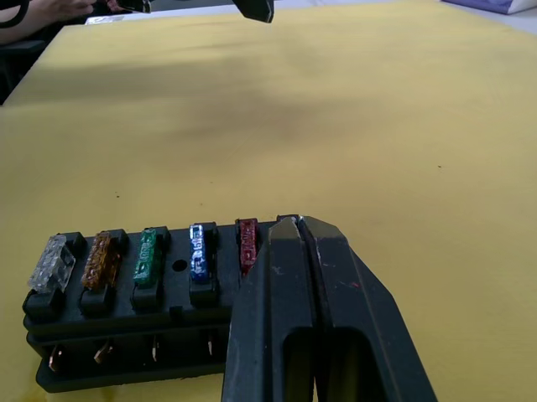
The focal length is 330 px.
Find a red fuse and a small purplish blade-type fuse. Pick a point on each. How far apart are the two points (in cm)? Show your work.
Red fuse: pixel (248, 225), depth: about 12.2 cm
Small purplish blade-type fuse: pixel (51, 275), depth: about 10.6 cm
Gap across the image: about 6.5 cm
Depth gap = 12.2 - 10.6 = 1.6 cm
Straight-line distance = sqrt(gap across the image^2 + depth gap^2) = sqrt(6.5^2 + 1.6^2) = 6.7 cm
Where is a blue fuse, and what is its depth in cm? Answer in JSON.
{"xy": [198, 261], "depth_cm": 10.9}
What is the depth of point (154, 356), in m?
0.108
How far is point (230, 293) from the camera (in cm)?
10.7
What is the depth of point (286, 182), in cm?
17.1
